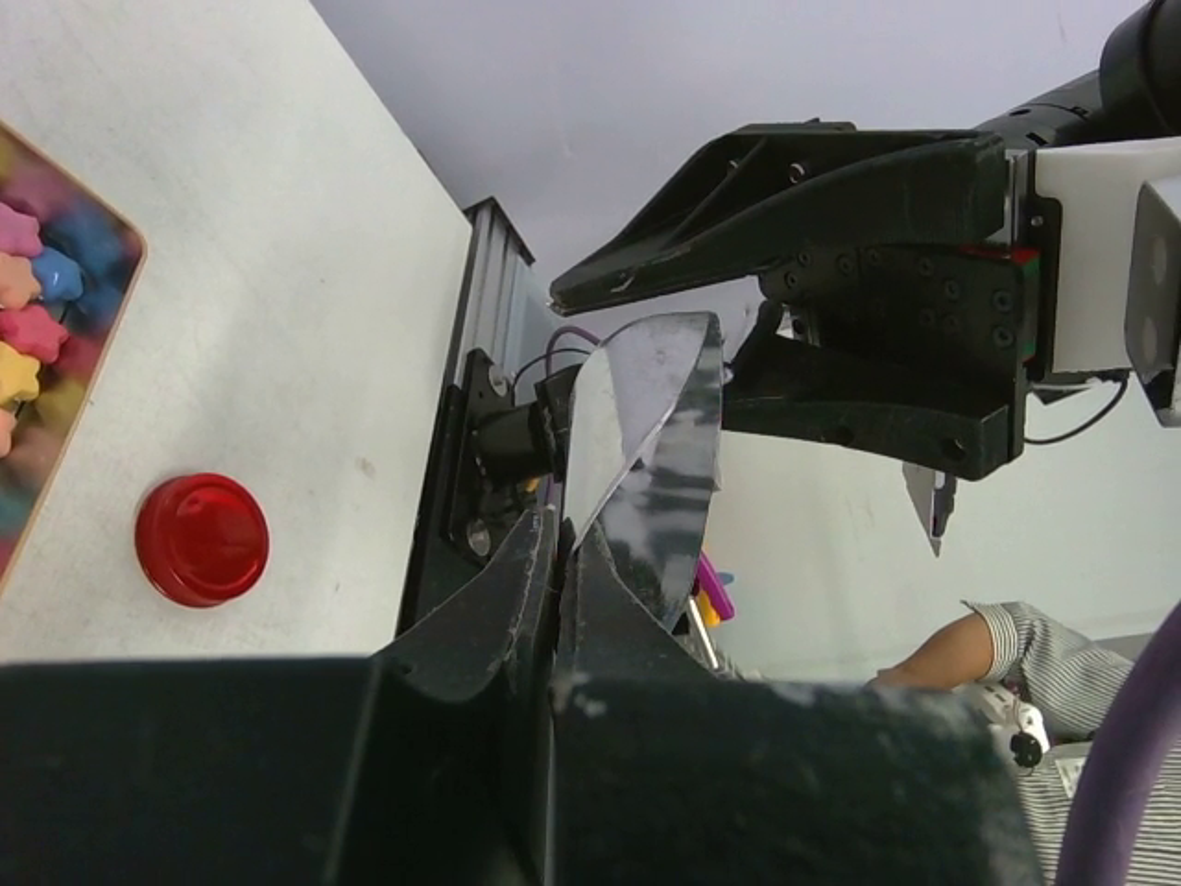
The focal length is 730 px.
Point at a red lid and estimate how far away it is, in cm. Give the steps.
Position in the image: (203, 543)
Edge pixels: (135, 540), (268, 540)
Span in pixels = 268 - 135 = 133 px
True span ≈ 6.2 cm
Depth = focal length · true span / span in pixels = 730 · 6.2 / 133 = 34.0 cm
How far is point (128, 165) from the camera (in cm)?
36.4
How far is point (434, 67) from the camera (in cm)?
64.7
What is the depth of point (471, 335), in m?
0.660
